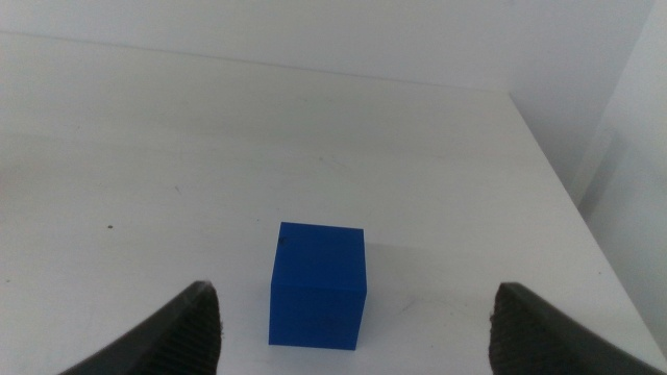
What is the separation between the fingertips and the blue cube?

0.123 meters

